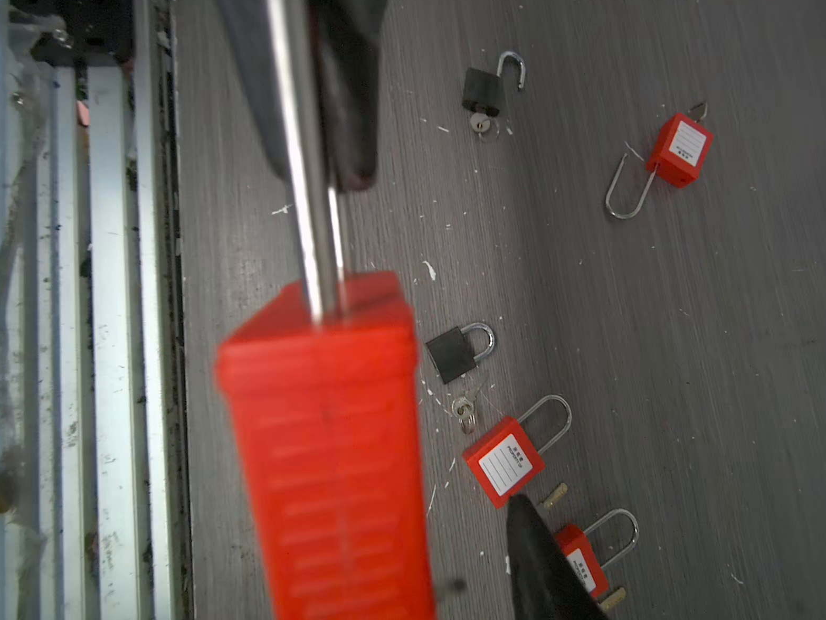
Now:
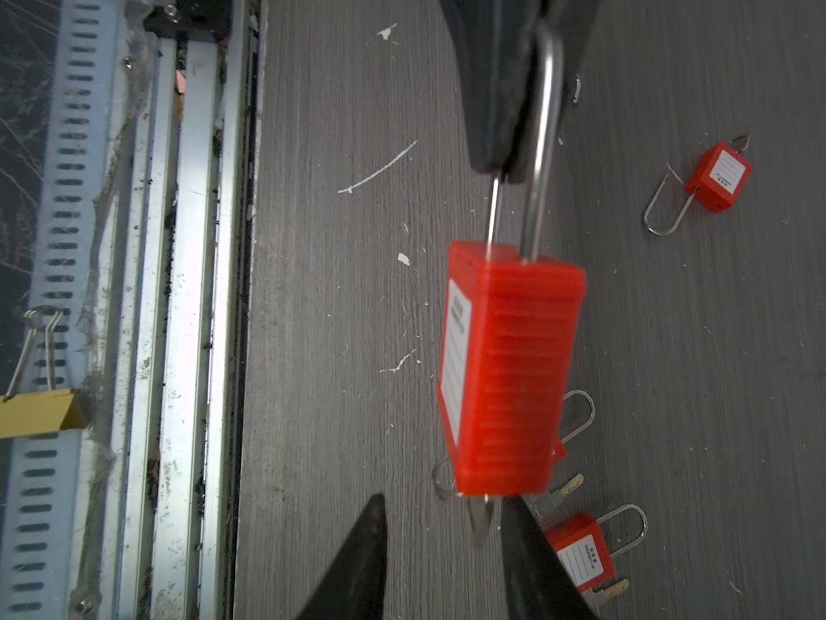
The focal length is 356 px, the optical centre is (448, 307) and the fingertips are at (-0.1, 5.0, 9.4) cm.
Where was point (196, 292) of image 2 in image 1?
[122, 343]
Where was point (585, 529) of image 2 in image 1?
[572, 544]
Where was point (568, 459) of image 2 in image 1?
[548, 470]
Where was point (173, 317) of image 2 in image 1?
[98, 374]
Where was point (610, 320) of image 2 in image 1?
[580, 315]
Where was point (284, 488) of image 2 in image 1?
[242, 544]
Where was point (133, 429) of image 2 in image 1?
[63, 504]
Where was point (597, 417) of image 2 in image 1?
[575, 421]
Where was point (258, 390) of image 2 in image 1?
[203, 441]
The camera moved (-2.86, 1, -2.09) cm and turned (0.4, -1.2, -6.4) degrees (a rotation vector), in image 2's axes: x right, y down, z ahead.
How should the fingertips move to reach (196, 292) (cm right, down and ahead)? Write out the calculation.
Same point in image 1: (122, 343)
Lens distortion: small
With the camera's turn undone = (122, 343) rotated by (-0.4, 1.2, 6.4) degrees = (133, 309)
Parallax in x = 133 - 196 = -63 px
Pixels from centre = 133 - 448 = -315 px
Depth = (focal length * move right - pixels from centre * move ahead) / parallax = (356 * (-2.86) - (-315) * (-2.09)) / (-63) = (-1018.16 - 658.35) / (-63) = -1676.51 / (-63) = 26.6 cm
Right of the camera ~ -18.7 cm
Down from the camera ~ -1.0 cm
From the fingertips = (right, down, depth) - fingertips = (-18.7, -1.0, 26.6) - (-0.1, 5.0, 9.4) = (-18.6, -6.0, 17.2) cm
Between the fingers? no
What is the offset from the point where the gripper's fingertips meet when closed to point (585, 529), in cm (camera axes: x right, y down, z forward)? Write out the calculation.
Same point in image 1: (572, 544)
Lens distortion: small
With the camera's turn undone = (572, 544) rotated by (-0.4, 1.2, 6.4) degrees = (553, 562)
Parallax in y = 562 - 529 = 33 px
Pixels from centre = 562 - 307 = 255 px
Depth = (focal length * move down - pixels from centre * move ahead) / parallax = (356 * 1 - 255 * (-2.09)) / 33 = (356 - (-532.95)) / 33 = 888.95 / 33 = 26.9 cm
Right of the camera ~ 10.4 cm
Down from the camera ~ 15.8 cm
From the fingertips = (right, down, depth) - fingertips = (10.4, 15.8, 26.9) - (-0.1, 5.0, 9.4) = (10.5, 10.8, 17.5) cm
Between the fingers? no
